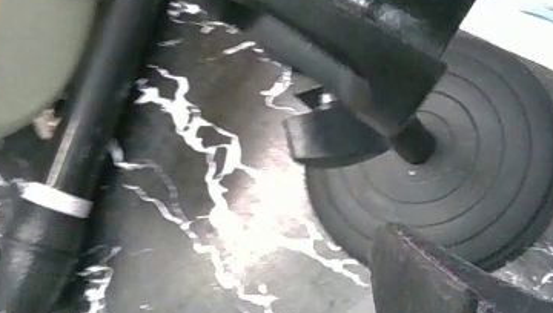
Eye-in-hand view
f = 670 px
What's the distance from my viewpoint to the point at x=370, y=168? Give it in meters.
About 0.319 meters.

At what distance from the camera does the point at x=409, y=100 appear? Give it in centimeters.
About 11.6 centimeters.

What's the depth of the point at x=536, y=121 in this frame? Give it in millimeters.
About 295 millimeters.

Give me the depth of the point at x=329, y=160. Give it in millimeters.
About 168 millimeters.

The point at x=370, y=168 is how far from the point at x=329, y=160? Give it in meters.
About 0.154 meters.

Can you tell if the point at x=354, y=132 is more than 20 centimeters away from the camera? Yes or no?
No.

